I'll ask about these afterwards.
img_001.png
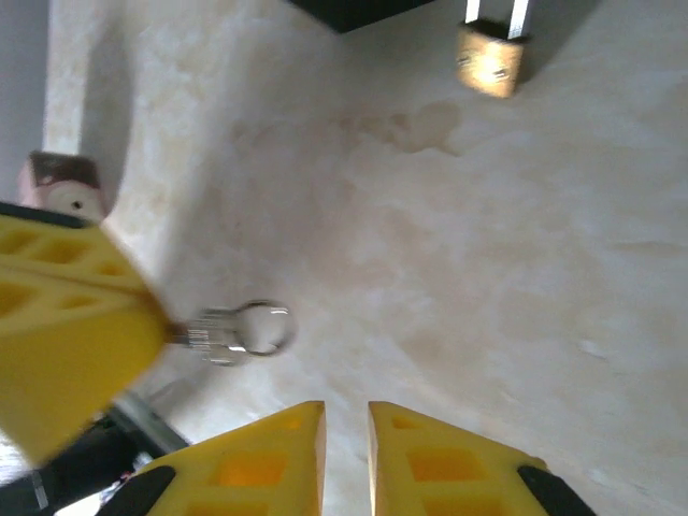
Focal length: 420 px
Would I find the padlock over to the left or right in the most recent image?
right

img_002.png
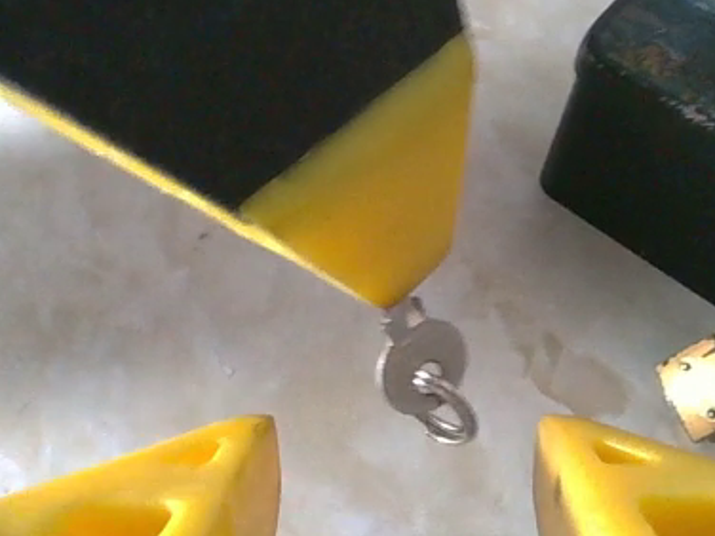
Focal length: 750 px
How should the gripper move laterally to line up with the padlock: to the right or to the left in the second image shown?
right

